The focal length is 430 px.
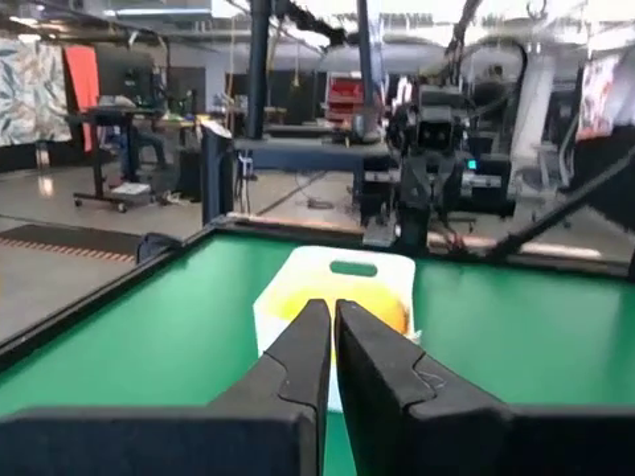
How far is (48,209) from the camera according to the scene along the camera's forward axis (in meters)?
4.197

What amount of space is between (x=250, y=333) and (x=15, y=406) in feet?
0.749

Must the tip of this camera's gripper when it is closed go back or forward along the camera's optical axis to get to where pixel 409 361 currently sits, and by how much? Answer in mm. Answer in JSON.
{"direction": "back", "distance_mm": 37}

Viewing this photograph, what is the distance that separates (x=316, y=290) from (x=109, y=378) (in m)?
0.241

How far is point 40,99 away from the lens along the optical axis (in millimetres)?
5419

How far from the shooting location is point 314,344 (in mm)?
79

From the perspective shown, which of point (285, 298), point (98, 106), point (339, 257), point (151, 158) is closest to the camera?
point (285, 298)

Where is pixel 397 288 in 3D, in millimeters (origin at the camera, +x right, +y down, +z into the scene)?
(91, 59, 499)

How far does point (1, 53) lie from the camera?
5010 millimetres

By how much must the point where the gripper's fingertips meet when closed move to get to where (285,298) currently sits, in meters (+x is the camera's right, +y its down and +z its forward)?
(-0.039, 0.044, 0.342)

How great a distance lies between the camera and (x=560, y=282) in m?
0.683

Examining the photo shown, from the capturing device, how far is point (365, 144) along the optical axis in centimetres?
125.5

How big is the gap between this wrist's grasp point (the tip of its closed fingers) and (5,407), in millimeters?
374

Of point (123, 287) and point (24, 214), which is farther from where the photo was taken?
point (24, 214)

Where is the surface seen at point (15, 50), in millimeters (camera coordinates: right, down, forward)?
(-3767, -2332, 5095)

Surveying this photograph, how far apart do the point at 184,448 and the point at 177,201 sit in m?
4.980

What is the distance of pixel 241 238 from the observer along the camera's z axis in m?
0.814

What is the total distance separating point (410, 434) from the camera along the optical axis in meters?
0.056

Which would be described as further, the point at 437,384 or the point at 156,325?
the point at 156,325

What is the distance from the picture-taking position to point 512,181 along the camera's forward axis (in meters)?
0.593

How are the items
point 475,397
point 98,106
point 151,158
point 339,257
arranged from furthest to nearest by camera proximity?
point 151,158
point 98,106
point 339,257
point 475,397

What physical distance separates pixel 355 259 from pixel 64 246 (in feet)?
11.163

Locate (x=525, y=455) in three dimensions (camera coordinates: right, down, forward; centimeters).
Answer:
(1.8, 1.8, 3.7)

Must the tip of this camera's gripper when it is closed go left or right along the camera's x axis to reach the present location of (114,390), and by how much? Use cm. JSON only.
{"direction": "left", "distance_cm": 18.6}

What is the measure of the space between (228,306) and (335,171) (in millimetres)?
699

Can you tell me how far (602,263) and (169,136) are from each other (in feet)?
15.362
